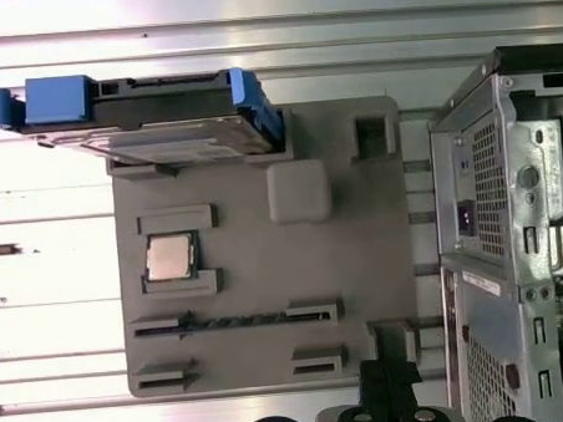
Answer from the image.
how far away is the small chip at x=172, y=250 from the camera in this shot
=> Roughly 0.357 m
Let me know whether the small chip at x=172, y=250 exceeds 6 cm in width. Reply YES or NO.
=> NO
